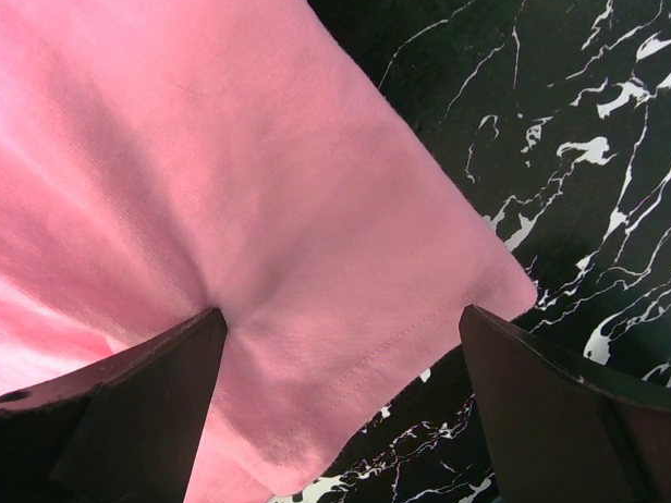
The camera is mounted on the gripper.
When pixel x=278, y=465 and pixel x=387, y=27 are compared by camera distance, the farther is pixel x=278, y=465.
Of pixel x=231, y=324 and pixel x=490, y=440, the one with the larger depth is pixel x=231, y=324.
The estimated depth of pixel x=295, y=292 from the camera is 14 centimeters.
The depth of pixel x=527, y=129 is 14 centimeters.
The vector from pixel x=295, y=292 to pixel x=387, y=27 has a length of 8 centimeters.
From where the picture was taken, pixel x=320, y=261 is about 13 centimeters away.
